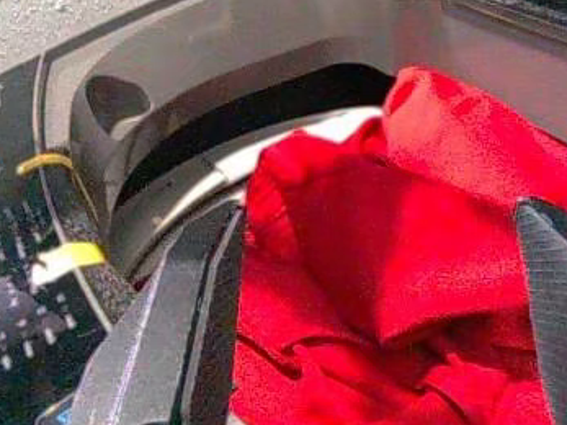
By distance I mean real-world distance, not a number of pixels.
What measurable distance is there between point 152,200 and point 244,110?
0.099 meters

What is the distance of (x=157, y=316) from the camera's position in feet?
0.271

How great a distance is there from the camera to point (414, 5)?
450 millimetres

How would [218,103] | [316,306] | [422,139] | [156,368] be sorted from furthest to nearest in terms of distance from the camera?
[218,103] > [422,139] > [316,306] > [156,368]

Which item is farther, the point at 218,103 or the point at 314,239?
the point at 218,103

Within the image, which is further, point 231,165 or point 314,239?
point 231,165

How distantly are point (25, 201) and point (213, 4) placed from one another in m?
0.225

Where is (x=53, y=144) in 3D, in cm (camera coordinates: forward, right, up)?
(36.1, -12.5, 3.7)

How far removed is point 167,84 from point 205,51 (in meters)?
0.038

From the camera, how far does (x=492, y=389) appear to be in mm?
302

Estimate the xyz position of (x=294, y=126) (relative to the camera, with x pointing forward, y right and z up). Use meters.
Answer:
(0.536, 0.010, 0.071)

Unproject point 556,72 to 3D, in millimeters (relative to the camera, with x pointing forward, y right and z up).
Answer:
(375, 162, 82)

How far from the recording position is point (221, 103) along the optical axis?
0.499m

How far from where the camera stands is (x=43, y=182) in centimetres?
32.1

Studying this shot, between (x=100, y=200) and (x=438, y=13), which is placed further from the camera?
(x=438, y=13)

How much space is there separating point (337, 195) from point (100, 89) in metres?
0.189

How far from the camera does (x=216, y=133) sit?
20.37 inches

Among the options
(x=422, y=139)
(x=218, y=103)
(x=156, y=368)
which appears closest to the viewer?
(x=156, y=368)

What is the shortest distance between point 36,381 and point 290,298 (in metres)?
0.140

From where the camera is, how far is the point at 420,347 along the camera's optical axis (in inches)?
11.98

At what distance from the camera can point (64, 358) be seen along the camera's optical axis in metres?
0.229

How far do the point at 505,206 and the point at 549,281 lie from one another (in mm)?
246

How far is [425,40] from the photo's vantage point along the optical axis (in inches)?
18.14
